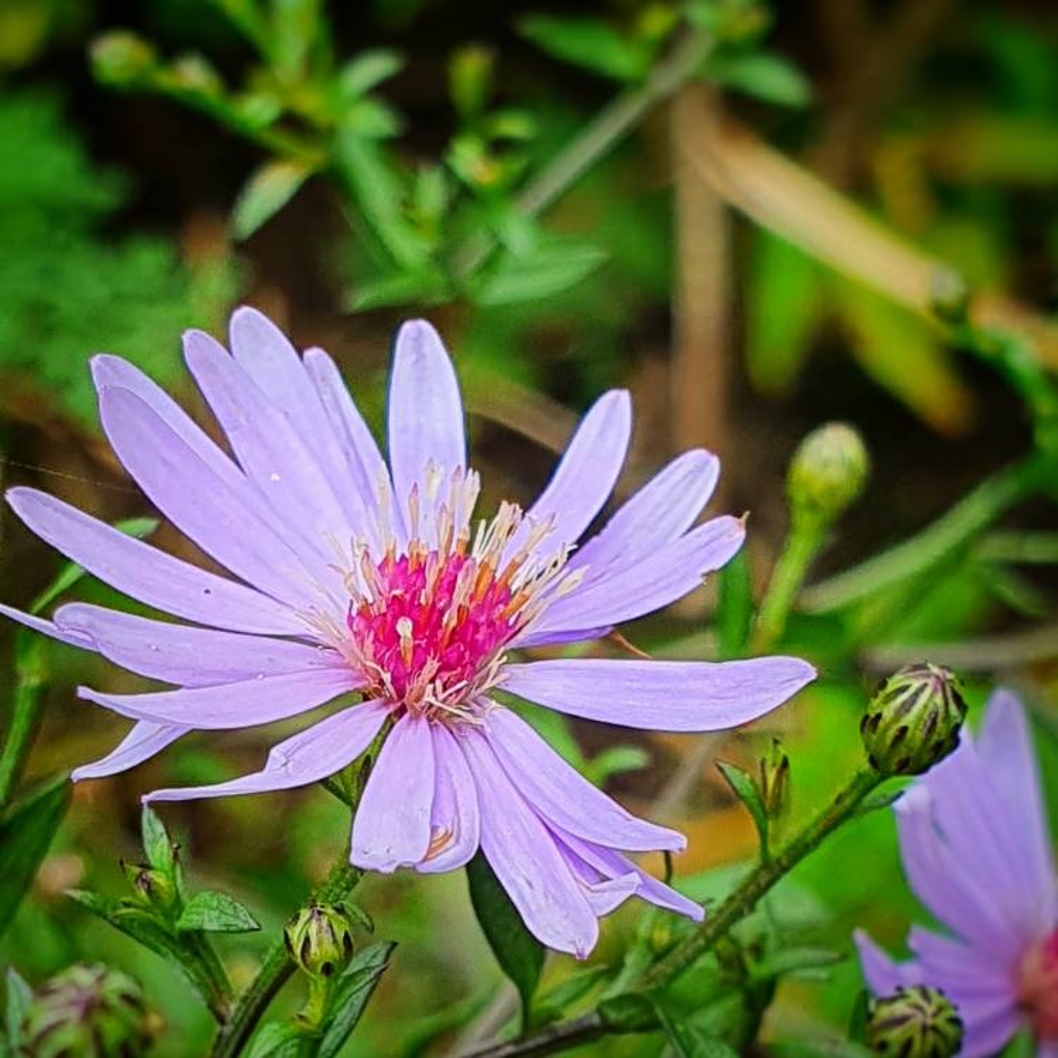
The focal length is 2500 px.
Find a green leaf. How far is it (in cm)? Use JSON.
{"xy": [505, 931], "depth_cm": 9.0}
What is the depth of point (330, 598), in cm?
9.4
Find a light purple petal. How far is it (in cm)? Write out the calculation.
Pixel: (662, 689)
Edges: (501, 689), (814, 677)
Size in the image = √((814 − 501)² + (689 − 677)²) = 313 px
Actual size ≈ 1.1 cm
Distance = focal length × actual size ÷ size in the image = 2500 × 1.1 ÷ 313 = 8.8 cm
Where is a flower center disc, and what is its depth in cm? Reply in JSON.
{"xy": [449, 605], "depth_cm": 9.6}
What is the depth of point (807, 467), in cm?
11.8
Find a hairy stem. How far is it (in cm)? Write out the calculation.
Pixel: (762, 882)
Edges: (641, 986), (878, 775)
Size in the image = √((878 − 641)² + (986 − 775)²) = 317 px
Actual size ≈ 1.1 cm
Distance = focal length × actual size ÷ size in the image = 2500 × 1.1 ÷ 317 = 8.7 cm
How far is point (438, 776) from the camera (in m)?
0.086
